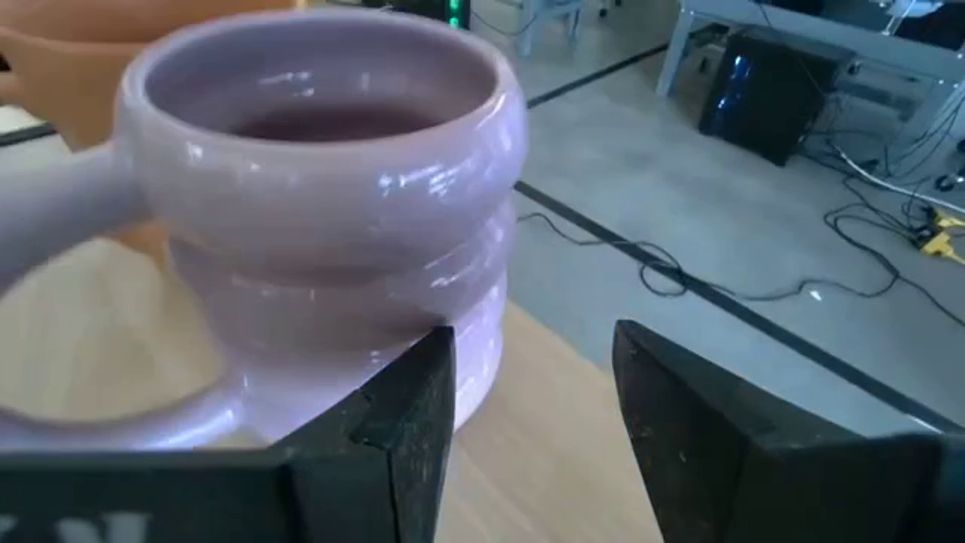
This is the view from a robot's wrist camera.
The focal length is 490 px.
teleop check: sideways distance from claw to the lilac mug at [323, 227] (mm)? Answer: Approximately 37 mm left.
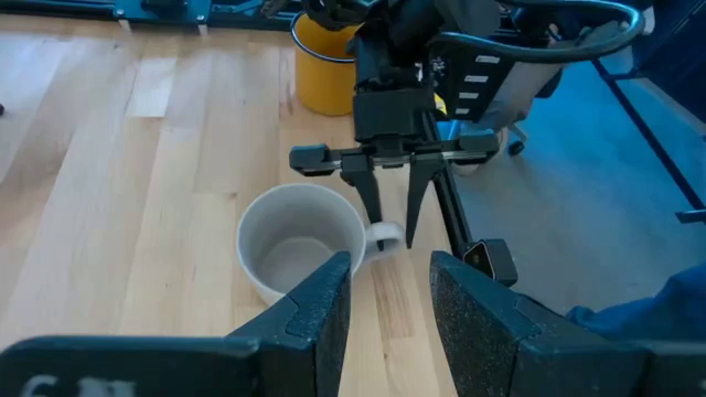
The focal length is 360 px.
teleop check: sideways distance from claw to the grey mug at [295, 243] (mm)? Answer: Approximately 74 mm left.
